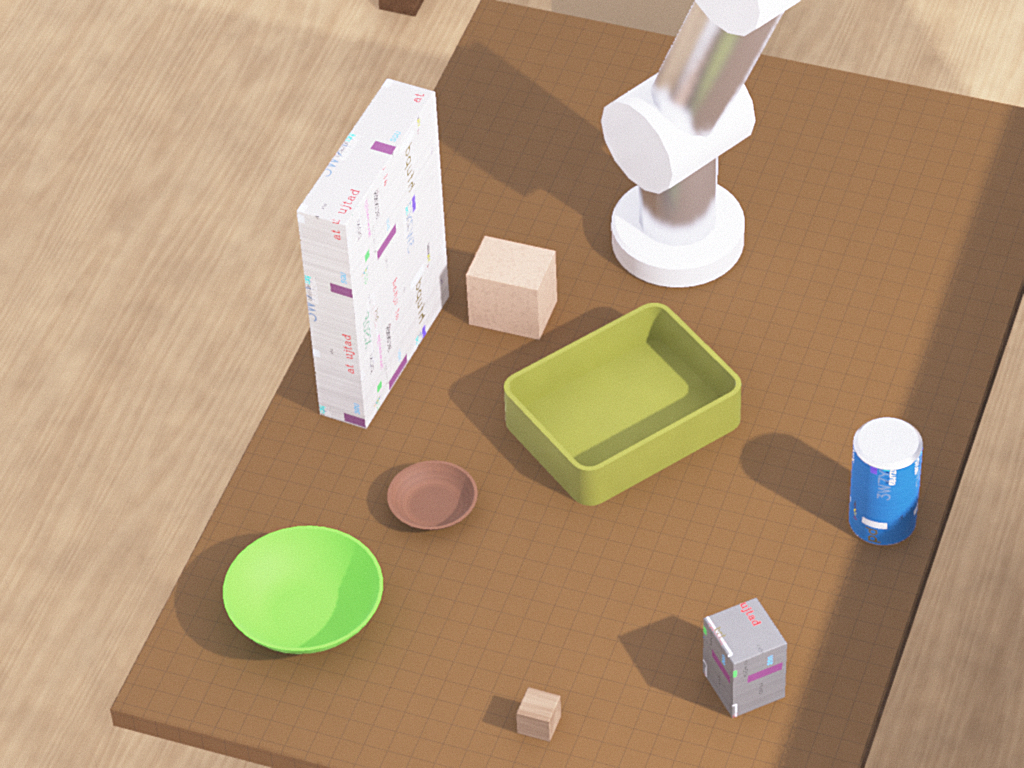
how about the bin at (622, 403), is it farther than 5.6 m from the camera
No
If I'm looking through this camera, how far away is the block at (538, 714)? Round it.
From the viewpoint of this photo, the block at (538, 714) is 3.2 m away.
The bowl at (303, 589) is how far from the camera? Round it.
The z-distance from the camera to the bowl at (303, 589) is 3.3 m.
